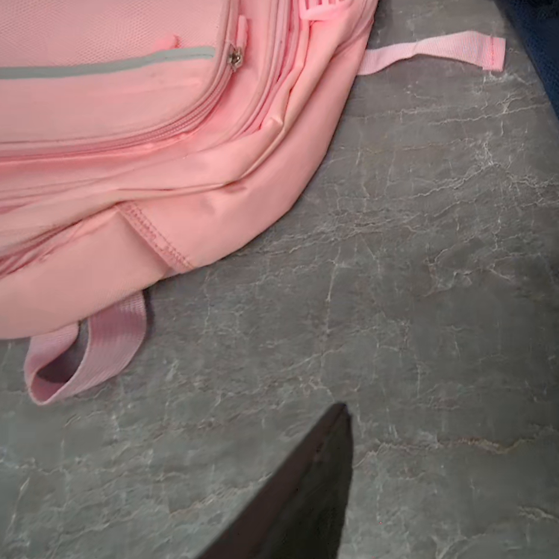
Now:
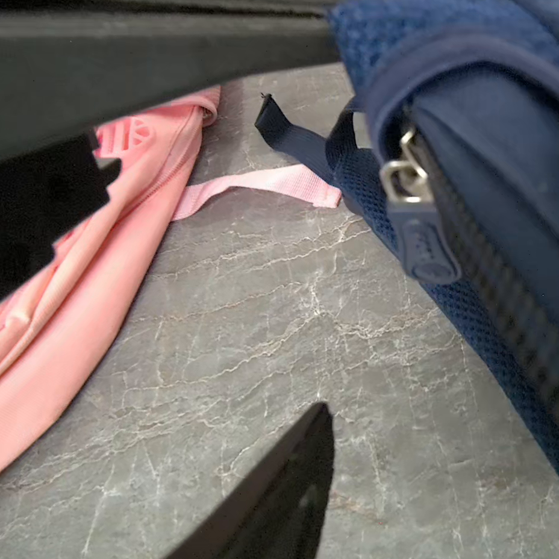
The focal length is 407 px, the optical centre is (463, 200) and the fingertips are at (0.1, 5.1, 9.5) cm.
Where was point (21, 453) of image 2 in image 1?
[266, 228]
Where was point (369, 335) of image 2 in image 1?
[536, 185]
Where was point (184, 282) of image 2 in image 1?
[373, 125]
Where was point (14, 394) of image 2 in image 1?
[270, 179]
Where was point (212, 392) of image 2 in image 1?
[411, 208]
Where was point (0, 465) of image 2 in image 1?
[256, 232]
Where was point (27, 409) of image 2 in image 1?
[276, 194]
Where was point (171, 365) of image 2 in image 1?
[373, 184]
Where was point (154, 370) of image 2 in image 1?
[360, 186]
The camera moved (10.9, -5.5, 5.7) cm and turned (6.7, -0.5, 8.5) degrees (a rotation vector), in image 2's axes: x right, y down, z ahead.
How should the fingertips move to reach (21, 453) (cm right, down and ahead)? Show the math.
Same point in image 1: (266, 228)
Lens distortion: small
Without the rotation = (266, 228) rotated by (-6.7, 0.5, -8.5) degrees = (277, 305)
Shift in x = 277 - 21 = 256 px
Pixels from centre = 277 - 463 = -186 px
Depth = (focal length * move right - pixels from centre * move ahead) / shift = (407 * 10.9 - (-186) * 5.7) / 256 = (4436.3 - (-1060.2)) / 256 = 5496.5 / 256 = 21.5 cm
Right of the camera ≈ -23.4 cm
Down from the camera ≈ 12.5 cm
Offset = (right, down, depth) - fingertips = (-23.4, 12.5, 21.5) - (0.1, 5.1, 9.5) = (-23.5, 7.4, 12.0) cm
Between the fingers? no
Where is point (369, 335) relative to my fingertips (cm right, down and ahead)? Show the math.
Same point in image 1: (536, 185)
Lens distortion: small
Without the rotation = (536, 185) rotated by (-6.7, 0.5, -8.5) degrees = (540, 222)
Shift in x = 540 - 369 = 171 px
Pixels from centre = 540 - 463 = 77 px
Depth = (focal length * move right - pixels from centre * move ahead) / shift = (407 * 10.9 - 77 * 5.7) / 171 = (4436.3 - 438.9) / 171 = 3997.4 / 171 = 23.4 cm
Right of the camera ≈ -5.4 cm
Down from the camera ≈ 7.3 cm
Offset = (right, down, depth) - fingertips = (-5.4, 7.3, 23.4) - (0.1, 5.1, 9.5) = (-5.5, 2.2, 13.9) cm
Between the fingers? no
